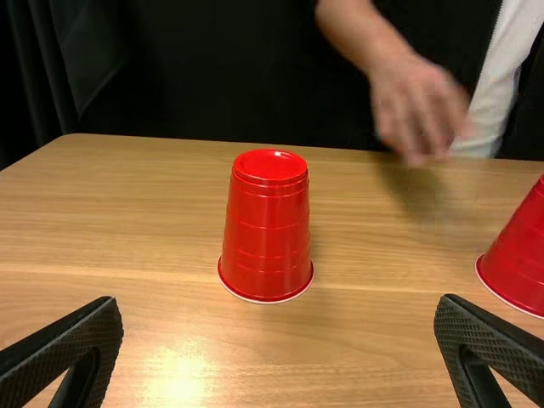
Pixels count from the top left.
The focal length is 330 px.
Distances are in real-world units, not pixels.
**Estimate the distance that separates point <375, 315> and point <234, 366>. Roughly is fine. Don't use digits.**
Thirteen centimetres

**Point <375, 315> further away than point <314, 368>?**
Yes

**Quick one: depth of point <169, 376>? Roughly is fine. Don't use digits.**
Twenty-three centimetres

